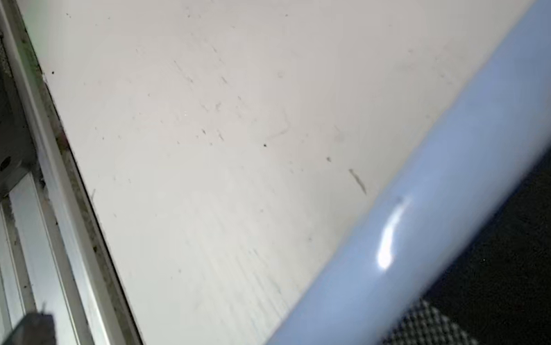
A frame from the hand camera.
Do you think the point at (336,182) or the point at (138,218) is closer to the camera? Return JSON. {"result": "point at (336,182)"}
Do you think the point at (280,344) or the point at (88,326) is closer to the camera? Return JSON. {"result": "point at (280,344)"}
For this image, determine the depth of the point at (323,85). I need it in centimetres. Return JSON. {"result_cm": 21.0}
Range to the point at (116,321)? I need it in centimetres. Return JSON. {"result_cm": 23.4}
Tell me how far into the scene the point at (284,24) sits, measured from the camera. I need it in centimetres. Return JSON. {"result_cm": 22.2}
